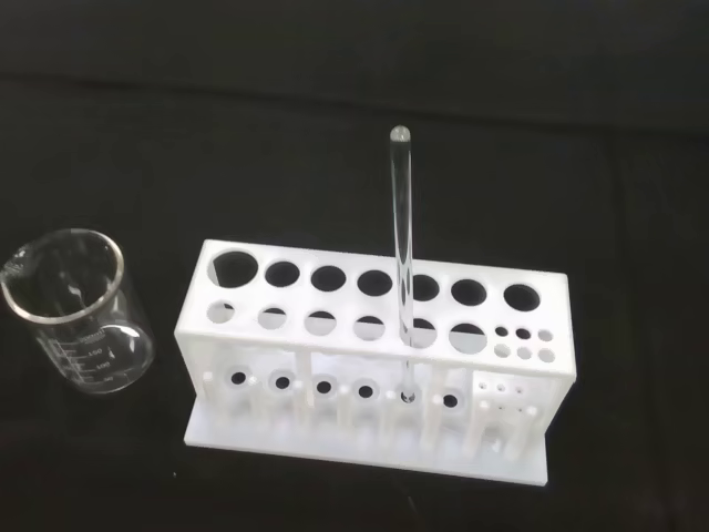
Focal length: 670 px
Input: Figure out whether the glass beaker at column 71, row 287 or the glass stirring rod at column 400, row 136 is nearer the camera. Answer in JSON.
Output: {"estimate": "glass stirring rod"}
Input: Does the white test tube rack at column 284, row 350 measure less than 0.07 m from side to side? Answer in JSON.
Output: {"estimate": false}
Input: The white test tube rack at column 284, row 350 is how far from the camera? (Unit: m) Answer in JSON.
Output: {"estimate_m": 0.471}
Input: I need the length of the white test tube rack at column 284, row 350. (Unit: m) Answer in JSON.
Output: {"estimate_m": 0.225}
